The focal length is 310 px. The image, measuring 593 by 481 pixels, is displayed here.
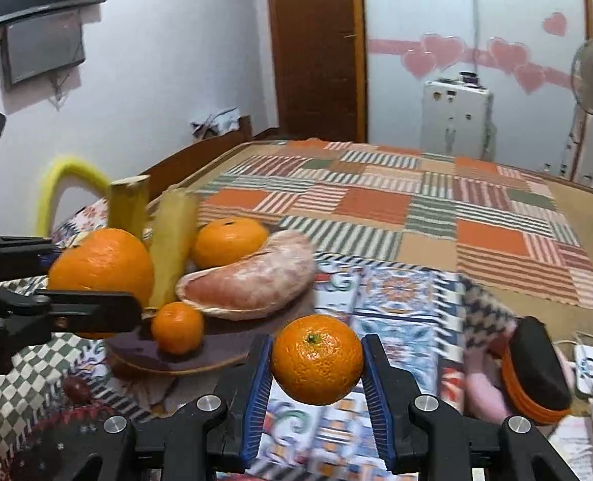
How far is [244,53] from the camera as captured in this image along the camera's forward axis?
2.31m

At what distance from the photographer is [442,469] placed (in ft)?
0.16

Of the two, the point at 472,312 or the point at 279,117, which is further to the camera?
the point at 279,117

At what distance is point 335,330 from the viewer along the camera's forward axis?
104 mm

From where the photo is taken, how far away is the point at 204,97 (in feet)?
6.54

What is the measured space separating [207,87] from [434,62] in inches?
60.04

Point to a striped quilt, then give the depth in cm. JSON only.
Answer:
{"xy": [424, 205], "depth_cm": 78.2}

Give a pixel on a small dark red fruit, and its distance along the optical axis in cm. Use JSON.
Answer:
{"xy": [78, 390], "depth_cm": 17.2}

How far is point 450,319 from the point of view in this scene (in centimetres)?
22.1

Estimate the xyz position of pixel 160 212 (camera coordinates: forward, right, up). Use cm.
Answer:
(23.9, -11.1, 2.4)

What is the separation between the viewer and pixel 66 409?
0.555ft

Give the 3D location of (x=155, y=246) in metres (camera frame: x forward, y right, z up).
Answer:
(0.229, -0.110, -0.003)

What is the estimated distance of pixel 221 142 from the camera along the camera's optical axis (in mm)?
1280

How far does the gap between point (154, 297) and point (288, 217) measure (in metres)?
0.58

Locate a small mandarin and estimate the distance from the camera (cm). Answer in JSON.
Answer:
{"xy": [317, 359], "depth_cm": 9.6}

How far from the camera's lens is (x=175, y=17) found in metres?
1.52

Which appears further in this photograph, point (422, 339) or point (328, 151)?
point (328, 151)

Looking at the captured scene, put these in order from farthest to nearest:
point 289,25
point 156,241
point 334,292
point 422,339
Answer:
point 289,25
point 334,292
point 156,241
point 422,339

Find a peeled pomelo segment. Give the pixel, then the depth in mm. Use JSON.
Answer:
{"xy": [246, 274], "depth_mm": 221}

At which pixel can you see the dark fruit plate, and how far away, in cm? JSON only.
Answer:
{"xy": [200, 360], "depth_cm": 18.7}

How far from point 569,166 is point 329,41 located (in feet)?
6.78

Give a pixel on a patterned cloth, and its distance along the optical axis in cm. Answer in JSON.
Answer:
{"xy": [394, 297], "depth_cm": 25.2}

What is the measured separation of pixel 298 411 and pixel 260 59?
117.30 inches
